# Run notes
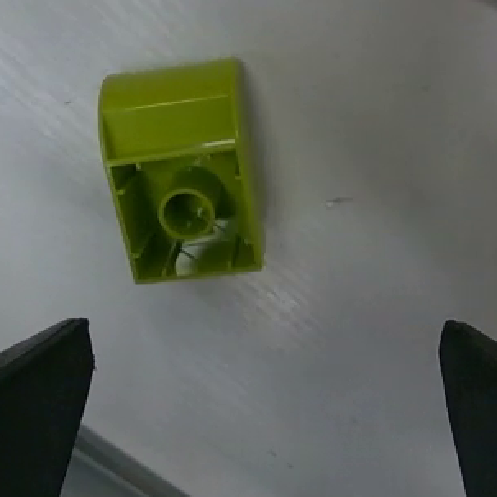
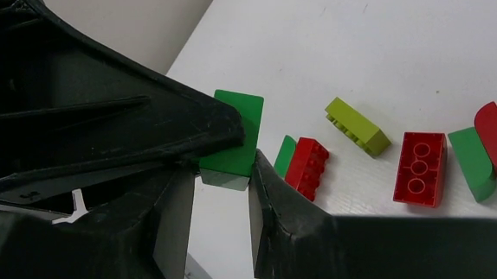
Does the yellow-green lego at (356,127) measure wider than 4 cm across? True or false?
False.
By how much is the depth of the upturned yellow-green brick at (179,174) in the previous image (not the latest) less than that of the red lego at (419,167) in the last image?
13.4 cm.
